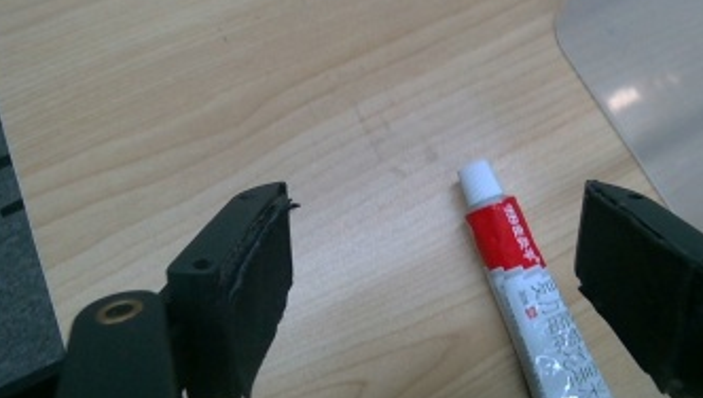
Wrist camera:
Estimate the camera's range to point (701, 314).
2.6 in
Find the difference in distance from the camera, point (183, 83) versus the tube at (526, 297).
2.1 in
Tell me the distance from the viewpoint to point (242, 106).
8.3 in
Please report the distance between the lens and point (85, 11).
9.1 in
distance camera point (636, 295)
3.1 in
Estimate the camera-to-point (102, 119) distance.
8.5 in
